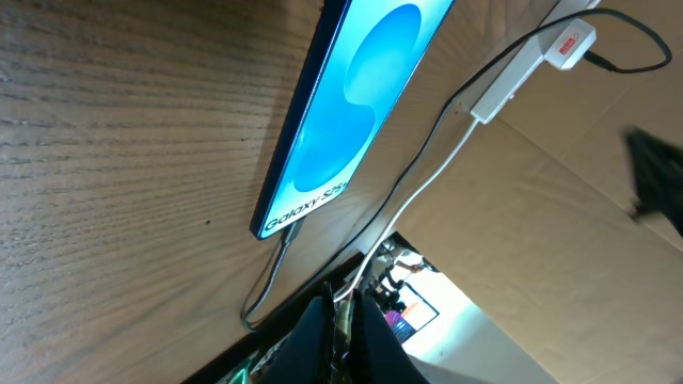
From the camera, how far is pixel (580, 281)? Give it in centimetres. Around 81.2 centimetres.
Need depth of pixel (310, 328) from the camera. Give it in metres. 0.073 metres from the camera.
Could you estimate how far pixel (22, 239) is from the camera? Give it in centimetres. Somewhere near 8.3 centimetres.
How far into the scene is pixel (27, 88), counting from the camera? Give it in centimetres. 6.1 centimetres from the camera.
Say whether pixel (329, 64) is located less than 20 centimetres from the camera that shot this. yes
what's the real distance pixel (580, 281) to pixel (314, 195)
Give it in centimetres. 86.6 centimetres or so.
